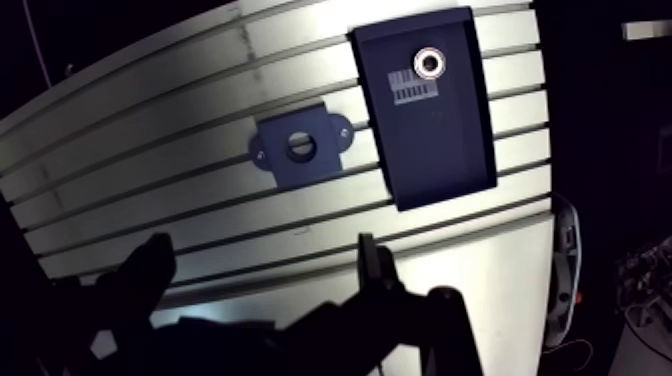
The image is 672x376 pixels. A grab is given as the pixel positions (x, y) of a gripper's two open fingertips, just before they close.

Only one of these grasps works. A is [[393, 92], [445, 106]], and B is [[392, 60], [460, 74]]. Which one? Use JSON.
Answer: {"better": "B", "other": "misses"}

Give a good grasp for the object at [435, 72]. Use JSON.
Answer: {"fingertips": [[421, 88], [435, 38]]}

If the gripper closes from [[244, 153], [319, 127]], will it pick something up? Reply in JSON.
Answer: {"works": false, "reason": "finger_hits_object"}

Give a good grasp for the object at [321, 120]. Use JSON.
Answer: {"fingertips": [[263, 152], [341, 131]]}

